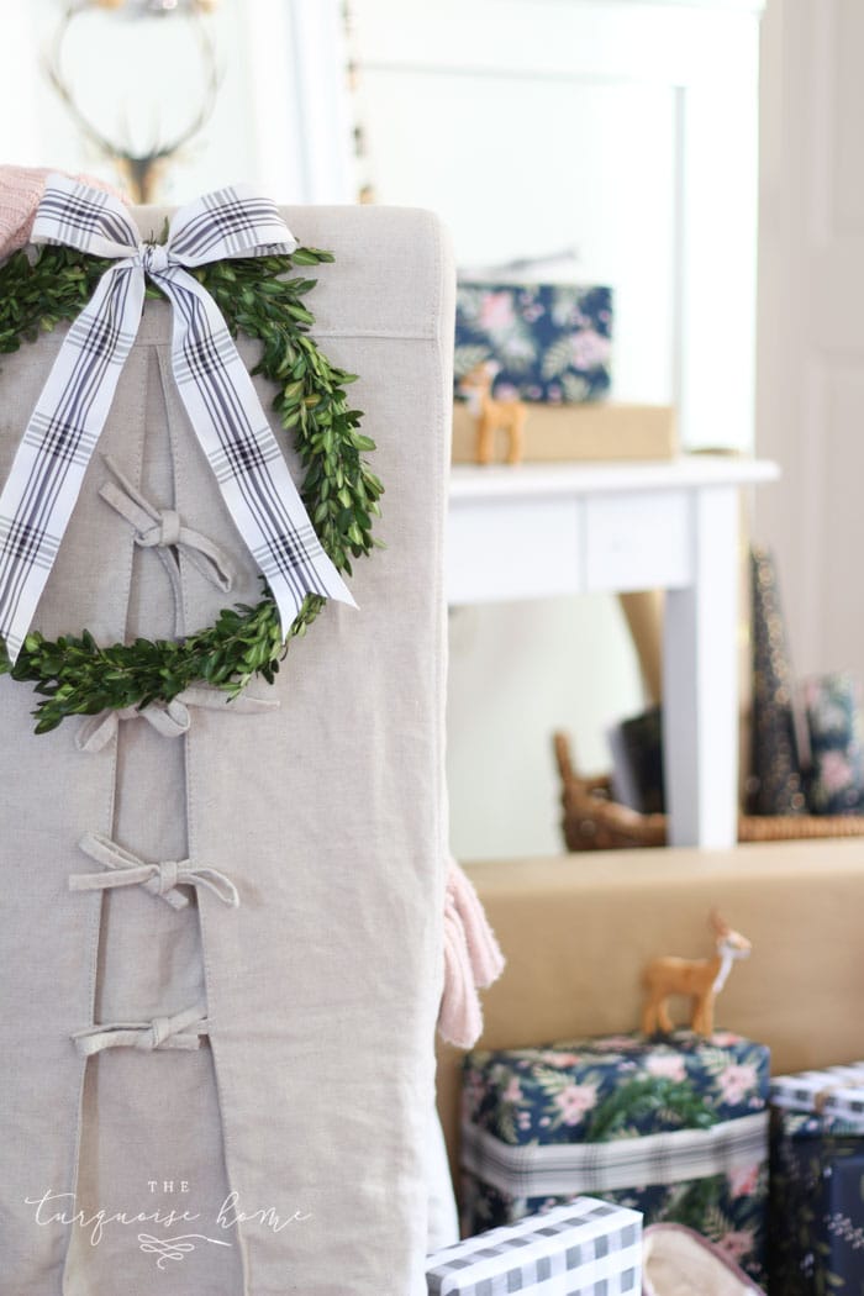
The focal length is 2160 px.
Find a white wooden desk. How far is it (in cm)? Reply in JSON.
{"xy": [628, 556], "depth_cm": 288.9}
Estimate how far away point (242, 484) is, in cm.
209.5
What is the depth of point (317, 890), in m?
2.167
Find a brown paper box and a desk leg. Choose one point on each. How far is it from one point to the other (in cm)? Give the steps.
Brown paper box: pixel (580, 432), depth ≈ 298.3 cm
Desk leg: pixel (702, 680), depth ≈ 295.7 cm
Offset in the image plane ≈ 38.1 cm
Depth offset = 298.3 − 295.7 = 2.6 cm
Straight-line distance = √(offset in the image plane² + depth offset²) = √(38.1² + 2.6²) = 38.2 cm
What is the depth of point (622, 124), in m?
3.556
